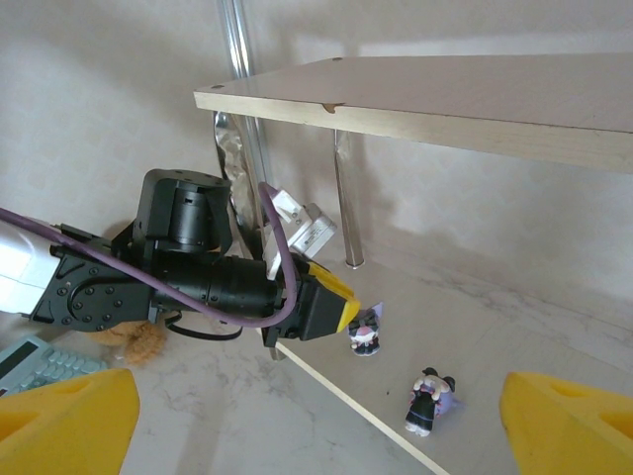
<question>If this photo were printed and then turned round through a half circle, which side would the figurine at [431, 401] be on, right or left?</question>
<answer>Left</answer>
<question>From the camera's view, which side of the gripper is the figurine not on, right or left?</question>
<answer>Left</answer>
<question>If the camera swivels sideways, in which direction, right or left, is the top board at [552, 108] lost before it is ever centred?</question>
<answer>Left</answer>
